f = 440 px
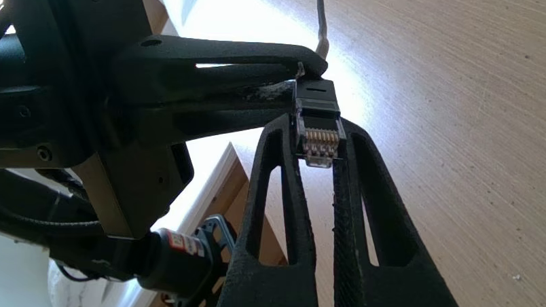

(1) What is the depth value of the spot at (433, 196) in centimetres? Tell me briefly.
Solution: 36 cm or so.
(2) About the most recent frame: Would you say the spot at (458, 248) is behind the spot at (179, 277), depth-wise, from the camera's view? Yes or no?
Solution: no
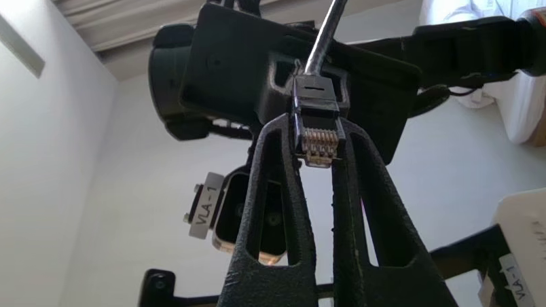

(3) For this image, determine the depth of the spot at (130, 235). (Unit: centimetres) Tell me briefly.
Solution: Around 221 cm.
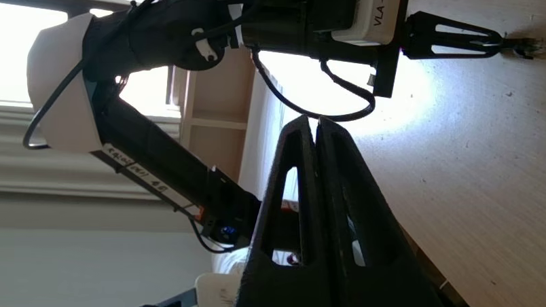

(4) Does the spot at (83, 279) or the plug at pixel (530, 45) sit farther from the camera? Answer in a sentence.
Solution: The spot at (83, 279) is further away.
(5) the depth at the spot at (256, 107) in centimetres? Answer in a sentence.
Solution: I'd estimate 249 cm.
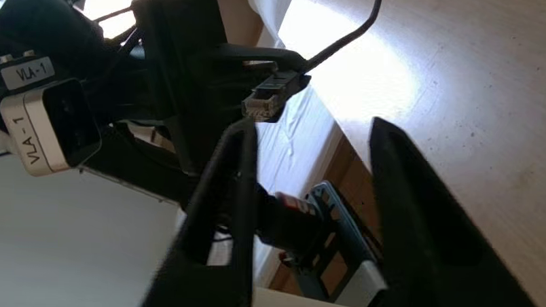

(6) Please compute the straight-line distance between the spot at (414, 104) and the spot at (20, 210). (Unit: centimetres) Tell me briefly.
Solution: Looks like 224 cm.
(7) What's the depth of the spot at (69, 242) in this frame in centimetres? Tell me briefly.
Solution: Around 219 cm.
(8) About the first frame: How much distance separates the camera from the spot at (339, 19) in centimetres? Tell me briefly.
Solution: 56 cm or so.
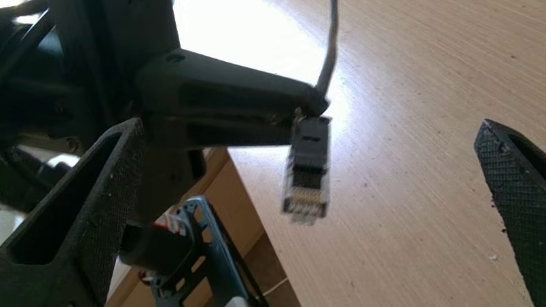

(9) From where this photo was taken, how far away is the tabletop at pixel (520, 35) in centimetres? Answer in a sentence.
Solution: I'd say 35 cm.
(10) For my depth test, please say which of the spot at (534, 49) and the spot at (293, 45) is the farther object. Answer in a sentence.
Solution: I think the spot at (293, 45).
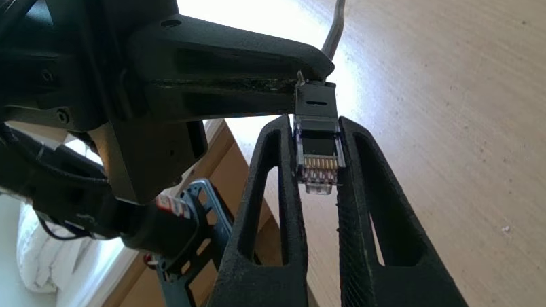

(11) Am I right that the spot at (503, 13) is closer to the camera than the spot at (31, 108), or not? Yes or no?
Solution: no
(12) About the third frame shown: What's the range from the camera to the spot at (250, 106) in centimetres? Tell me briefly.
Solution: Approximately 266 cm.
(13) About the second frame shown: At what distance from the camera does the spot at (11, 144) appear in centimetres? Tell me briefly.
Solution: 203 cm.
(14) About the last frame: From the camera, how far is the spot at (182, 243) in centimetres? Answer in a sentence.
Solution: The depth is 61 cm.
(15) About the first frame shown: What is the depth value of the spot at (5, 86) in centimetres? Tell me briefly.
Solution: Around 15 cm.
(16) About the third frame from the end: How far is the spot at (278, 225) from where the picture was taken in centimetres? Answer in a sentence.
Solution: It's about 67 cm away.
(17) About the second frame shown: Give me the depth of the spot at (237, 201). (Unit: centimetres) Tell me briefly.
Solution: 25 cm.
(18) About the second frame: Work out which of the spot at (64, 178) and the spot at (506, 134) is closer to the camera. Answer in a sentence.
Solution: The spot at (506, 134) is closer to the camera.
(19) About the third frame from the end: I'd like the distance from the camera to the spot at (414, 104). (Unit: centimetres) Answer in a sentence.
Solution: It's 55 cm away.
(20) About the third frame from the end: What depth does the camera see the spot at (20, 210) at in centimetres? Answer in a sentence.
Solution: The depth is 222 cm.
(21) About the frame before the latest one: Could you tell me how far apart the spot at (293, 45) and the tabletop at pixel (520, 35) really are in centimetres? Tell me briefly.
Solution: 32 cm
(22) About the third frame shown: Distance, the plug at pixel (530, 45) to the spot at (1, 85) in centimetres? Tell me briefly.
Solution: roughly 279 cm
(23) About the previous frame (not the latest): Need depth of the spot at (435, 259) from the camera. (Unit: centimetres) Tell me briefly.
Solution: About 35 cm from the camera.
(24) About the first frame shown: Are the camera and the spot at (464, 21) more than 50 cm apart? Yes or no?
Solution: no
